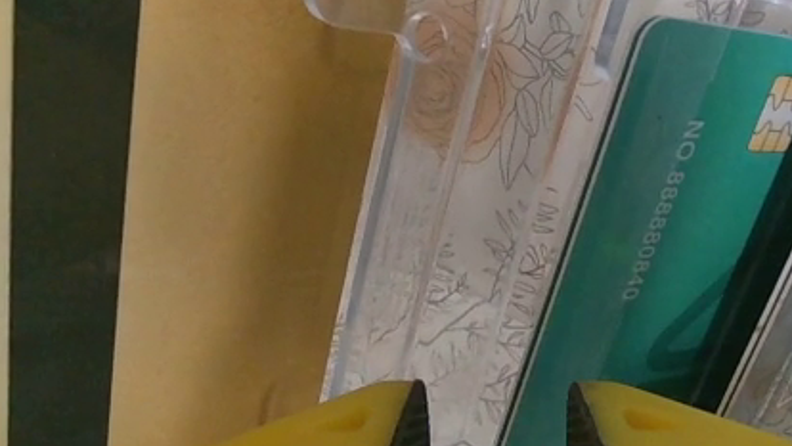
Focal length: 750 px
Question: Operator question: how far should I jog the arm left/right and up/down to center on the teal credit card @ (x=716, y=102)?
Answer: 28 mm right / 35 mm up

Question: Forward gap along the tool axis between gripper tips and the teal credit card @ (x=716, y=102)?
Answer: 18 mm

